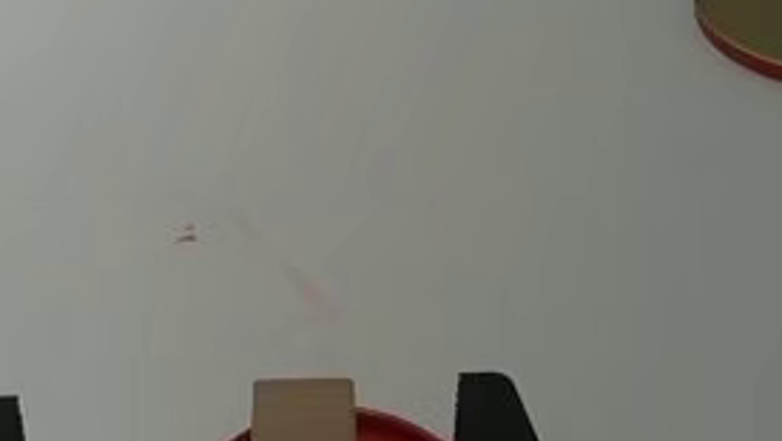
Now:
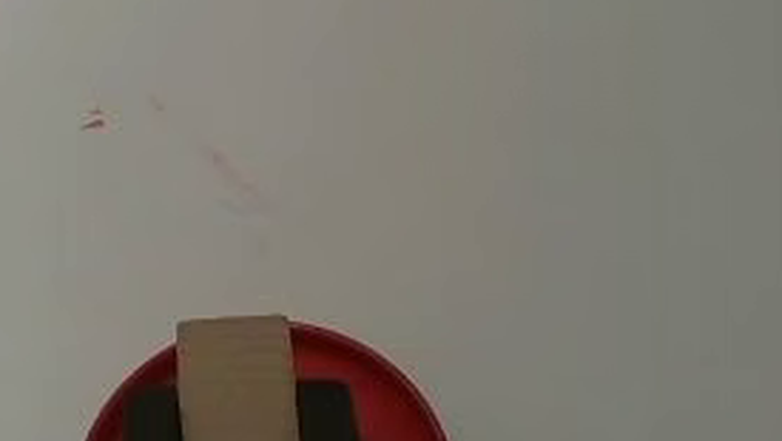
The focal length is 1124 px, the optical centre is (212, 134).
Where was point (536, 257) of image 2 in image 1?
[583, 378]
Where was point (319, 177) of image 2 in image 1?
[387, 295]
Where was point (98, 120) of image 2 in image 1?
[190, 234]
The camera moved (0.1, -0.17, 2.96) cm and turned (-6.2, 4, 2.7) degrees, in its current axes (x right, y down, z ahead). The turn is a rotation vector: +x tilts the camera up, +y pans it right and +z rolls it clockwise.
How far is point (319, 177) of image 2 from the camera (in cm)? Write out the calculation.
In image 1: (387, 295)
Lens distortion: small
With the camera's turn undone = (387, 295) rotated by (6.2, -4, -2.7) degrees = (310, 165)
Disparity in y = 165 - 177 = -12 px
Pixels from centre = 165 - 134 = 31 px
Depth = (focal length × move down - pixels from centre × move ahead) / disparity = (1124 × (-0.17) - 31 × 2.96) / (-12) = (-191.08 - 91.76) / (-12) = -282.84 / (-12) = 23.6 cm
